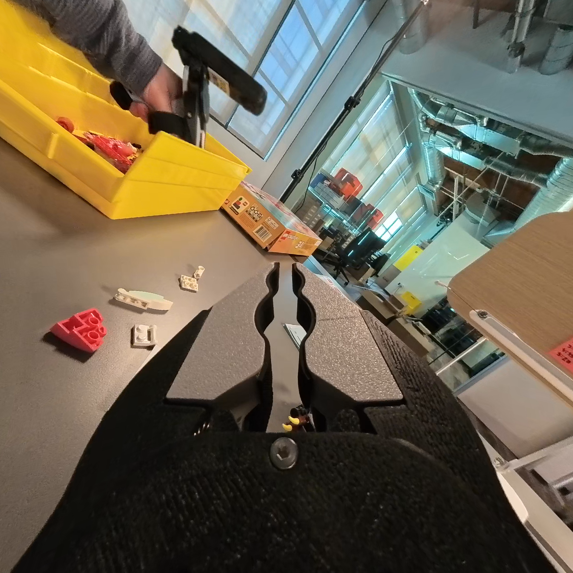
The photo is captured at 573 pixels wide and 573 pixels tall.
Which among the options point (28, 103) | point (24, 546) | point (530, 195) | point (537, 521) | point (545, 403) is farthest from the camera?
point (530, 195)

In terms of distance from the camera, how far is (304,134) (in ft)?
10.956

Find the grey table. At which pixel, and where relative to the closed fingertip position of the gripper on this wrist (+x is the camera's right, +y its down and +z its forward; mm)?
(77, 241), offset (-167, -22, 40)

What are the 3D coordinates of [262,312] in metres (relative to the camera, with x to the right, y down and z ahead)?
(-0.010, 0.011, 0.100)

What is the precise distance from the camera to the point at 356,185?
4.118 m

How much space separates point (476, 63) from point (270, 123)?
2.233 metres

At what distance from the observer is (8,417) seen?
0.100 metres

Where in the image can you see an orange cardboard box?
[269, 226]

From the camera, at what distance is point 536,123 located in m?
2.095

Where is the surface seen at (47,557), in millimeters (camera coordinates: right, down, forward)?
(-40, 46, 41)

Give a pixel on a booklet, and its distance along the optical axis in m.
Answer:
(294, 333), 0.303 m

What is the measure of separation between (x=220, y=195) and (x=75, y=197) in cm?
22.1

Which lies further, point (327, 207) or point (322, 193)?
point (327, 207)

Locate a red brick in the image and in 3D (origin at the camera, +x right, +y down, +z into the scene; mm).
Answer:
[80, 330], at (-117, 25, 136)

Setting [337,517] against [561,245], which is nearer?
[337,517]

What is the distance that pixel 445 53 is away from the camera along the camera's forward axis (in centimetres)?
253.9

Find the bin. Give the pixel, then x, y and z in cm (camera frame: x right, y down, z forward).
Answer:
[173, 189], at (-13.4, -11.5, 28.5)

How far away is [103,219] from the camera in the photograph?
23.5 centimetres

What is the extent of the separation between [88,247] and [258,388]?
0.208 meters

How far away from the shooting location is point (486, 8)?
2.357 m

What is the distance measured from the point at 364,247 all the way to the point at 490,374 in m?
2.354

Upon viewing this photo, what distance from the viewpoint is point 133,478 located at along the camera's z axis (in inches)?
1.83
